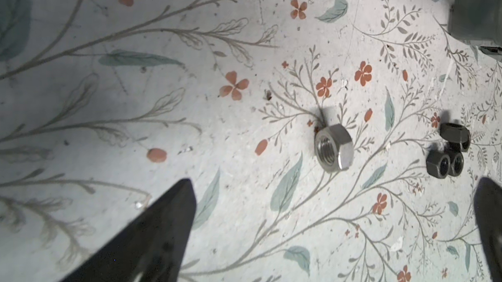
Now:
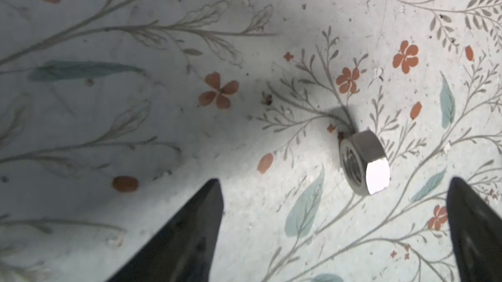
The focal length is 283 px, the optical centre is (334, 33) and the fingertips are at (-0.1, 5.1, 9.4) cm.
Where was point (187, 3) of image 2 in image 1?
[220, 17]
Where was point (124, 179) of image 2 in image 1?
[157, 151]
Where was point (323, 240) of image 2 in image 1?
[297, 216]
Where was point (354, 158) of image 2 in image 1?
[329, 144]
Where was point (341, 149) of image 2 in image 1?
[316, 140]
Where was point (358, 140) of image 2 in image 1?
[332, 129]
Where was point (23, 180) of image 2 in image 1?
[80, 145]
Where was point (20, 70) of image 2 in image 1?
[94, 55]
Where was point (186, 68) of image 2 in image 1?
[214, 65]
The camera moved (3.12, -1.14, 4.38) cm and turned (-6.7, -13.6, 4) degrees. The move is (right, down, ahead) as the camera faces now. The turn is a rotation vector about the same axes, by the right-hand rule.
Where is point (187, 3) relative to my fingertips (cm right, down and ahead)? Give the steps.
Match in image 1: (220, 17)
Lens distortion: small
Corrected for the turn = (220, 17) rotated by (6.7, 13.6, -4) degrees = (290, -9)
Disparity in x = 290 − 187 = 103 px
Pixels from centre = 290 − 334 = -44 px
Depth = (focal length × move right − pixels from centre × move ahead) / disparity = (283 × 3.12 − (-44) × 4.38) / 103 = (882.96 − (-192.72)) / 103 = 1075.68 / 103 = 10.4 cm
Right of the camera = (x − centre x) × depth / focal length = (187 − 334) × 10.4 / 283 = -5.4 cm
Down from the camera = (y − centre y) × depth / focal length = (3 − 33) × 10.4 / 283 = -1.1 cm
Offset = (right, down, depth) − fingertips = (-5.4, -1.1, 10.4) − (-0.1, 5.1, 9.4) = (-5.3, -6.2, 1.0) cm
Between the fingers? no
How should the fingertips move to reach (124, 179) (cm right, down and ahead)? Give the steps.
Match in image 1: (157, 151)
Lens distortion: small
Corrected for the turn = (157, 151) rotated by (6.7, 13.6, -4) degrees = (251, 112)
Disparity in x = 251 − 124 = 127 px
Pixels from centre = 251 − 334 = -83 px
Depth = (focal length × move right − pixels from centre × move ahead) / disparity = (283 × 3.12 − (-83) × 4.38) / 127 = (882.96 − (-363.54)) / 127 = 1246.5 / 127 = 9.8 cm
Right of the camera ≈ -7.3 cm
Down from the camera ≈ 4.8 cm
Offset = (right, down, depth) − fingertips = (-7.3, 4.8, 9.8) − (-0.1, 5.1, 9.4) = (-7.2, -0.3, 0.4) cm
Between the fingers? no
